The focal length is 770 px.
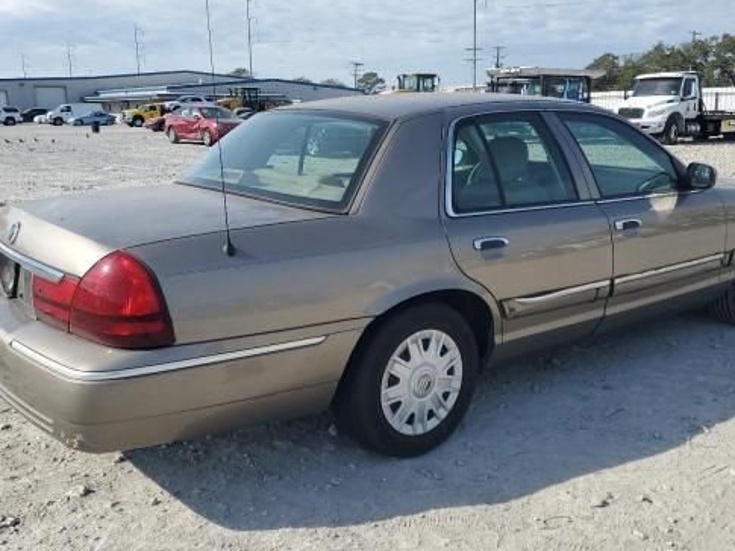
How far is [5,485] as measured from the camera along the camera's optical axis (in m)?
3.32

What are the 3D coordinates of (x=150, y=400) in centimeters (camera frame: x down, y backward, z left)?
(44, -278, 76)

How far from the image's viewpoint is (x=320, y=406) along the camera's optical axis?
3.25 meters

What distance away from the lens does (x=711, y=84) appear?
7062cm

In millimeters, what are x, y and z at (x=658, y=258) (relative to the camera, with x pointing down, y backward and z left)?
(-98, -4293, -1639)

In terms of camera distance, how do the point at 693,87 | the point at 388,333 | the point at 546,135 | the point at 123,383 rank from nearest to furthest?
the point at 123,383
the point at 388,333
the point at 546,135
the point at 693,87

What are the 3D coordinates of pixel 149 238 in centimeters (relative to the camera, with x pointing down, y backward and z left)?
(-14, -290, 81)

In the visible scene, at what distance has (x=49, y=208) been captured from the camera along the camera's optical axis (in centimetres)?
345

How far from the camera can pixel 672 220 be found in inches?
171

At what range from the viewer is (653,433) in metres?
3.68

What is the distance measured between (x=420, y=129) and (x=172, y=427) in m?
1.69

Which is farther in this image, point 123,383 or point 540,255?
point 540,255

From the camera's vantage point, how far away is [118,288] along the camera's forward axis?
2.74m

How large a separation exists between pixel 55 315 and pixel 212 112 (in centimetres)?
2776

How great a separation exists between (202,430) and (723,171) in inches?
585

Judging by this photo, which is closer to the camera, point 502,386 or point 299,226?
point 299,226

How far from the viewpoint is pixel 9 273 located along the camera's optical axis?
11.1 ft

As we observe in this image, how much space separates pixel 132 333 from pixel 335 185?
1.13 meters

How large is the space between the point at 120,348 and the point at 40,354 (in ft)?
1.18

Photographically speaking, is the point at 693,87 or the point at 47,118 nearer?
the point at 693,87

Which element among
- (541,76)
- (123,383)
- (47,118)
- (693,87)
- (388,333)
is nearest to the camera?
(123,383)

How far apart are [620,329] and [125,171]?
49.1 feet

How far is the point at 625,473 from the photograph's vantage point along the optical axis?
3.32 m
